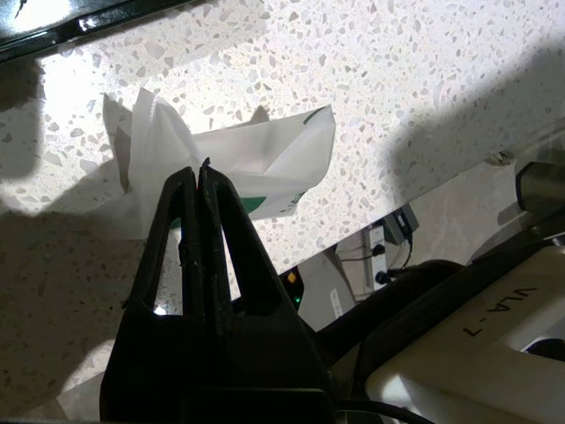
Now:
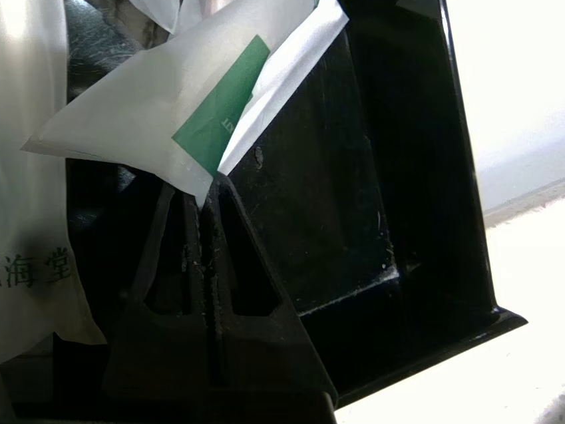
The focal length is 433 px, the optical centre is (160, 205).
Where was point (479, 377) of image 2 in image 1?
[338, 98]
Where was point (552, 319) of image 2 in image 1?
[404, 42]
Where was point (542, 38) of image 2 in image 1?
out of view
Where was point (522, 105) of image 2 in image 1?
out of view
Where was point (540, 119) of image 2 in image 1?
out of view
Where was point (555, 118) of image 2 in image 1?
out of view
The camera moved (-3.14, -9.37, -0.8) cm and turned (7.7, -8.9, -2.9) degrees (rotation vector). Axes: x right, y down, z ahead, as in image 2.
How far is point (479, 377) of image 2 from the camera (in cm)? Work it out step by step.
Match in image 1: (338, 98)
Lens distortion: small
Corrected for the turn = (338, 98) rotated by (-7.7, 8.9, 2.9) degrees = (421, 163)
Disparity in y = 163 − 377 = -214 px
Pixels from centre = 163 − 205 = -42 px
Depth = (focal length × move down − pixels from centre × move ahead) ÷ disparity = (433 × (-9.37) − (-42) × (-0.8)) ÷ (-214) = (-4057.21 − 33.6) ÷ (-214) = -4090.81 ÷ (-214) = 19.1 cm
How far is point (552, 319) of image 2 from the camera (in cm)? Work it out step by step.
Match in image 1: (404, 42)
Lens distortion: too large to triangulate
Depth by eye ≈ 19.1 cm
